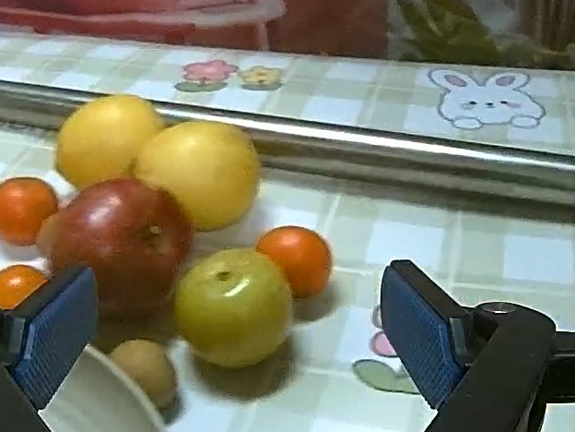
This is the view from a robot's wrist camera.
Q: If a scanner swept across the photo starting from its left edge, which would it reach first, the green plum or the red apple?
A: The red apple.
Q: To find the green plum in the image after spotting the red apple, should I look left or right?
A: Right.
